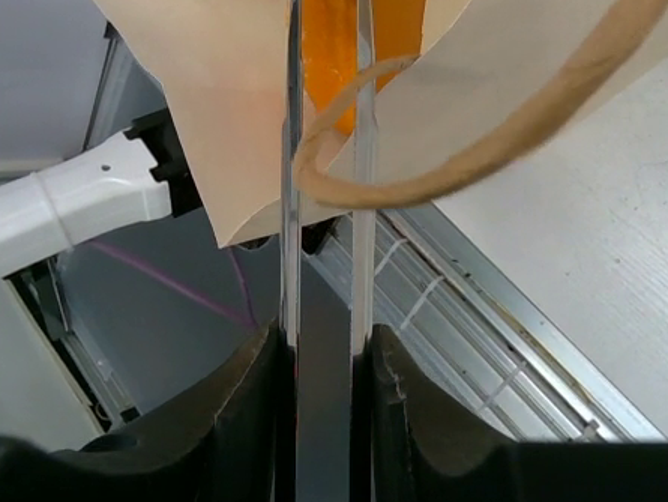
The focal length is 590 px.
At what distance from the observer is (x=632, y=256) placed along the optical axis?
402 millimetres

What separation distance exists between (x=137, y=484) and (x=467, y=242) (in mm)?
459

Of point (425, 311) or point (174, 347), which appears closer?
point (425, 311)

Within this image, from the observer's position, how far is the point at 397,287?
53.9cm

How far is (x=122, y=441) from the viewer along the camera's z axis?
0.074m

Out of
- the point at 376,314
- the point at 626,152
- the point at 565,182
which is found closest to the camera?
the point at 626,152

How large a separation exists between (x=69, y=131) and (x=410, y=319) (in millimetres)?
571

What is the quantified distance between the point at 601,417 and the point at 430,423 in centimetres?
41.4

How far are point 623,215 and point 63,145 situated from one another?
2.405 feet

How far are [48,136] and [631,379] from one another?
2.500 feet

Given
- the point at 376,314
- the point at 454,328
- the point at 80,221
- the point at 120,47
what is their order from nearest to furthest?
the point at 80,221 < the point at 454,328 < the point at 376,314 < the point at 120,47

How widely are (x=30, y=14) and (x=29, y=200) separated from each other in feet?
1.150

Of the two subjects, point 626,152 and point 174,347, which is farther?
point 174,347

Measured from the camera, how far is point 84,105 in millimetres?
814

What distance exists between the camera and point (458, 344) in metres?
0.507

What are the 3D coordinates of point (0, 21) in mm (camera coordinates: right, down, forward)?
(-369, -254, 665)

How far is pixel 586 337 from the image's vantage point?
1.410ft

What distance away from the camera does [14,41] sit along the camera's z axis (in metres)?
0.691

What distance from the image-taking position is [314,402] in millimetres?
624

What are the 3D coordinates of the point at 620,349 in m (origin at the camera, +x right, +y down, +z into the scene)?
(0.207, 0.071, 0.415)

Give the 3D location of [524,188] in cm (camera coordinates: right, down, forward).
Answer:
(14.6, -4.7, 44.5)

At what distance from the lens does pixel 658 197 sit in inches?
15.21

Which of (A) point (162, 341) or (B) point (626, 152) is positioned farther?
(A) point (162, 341)
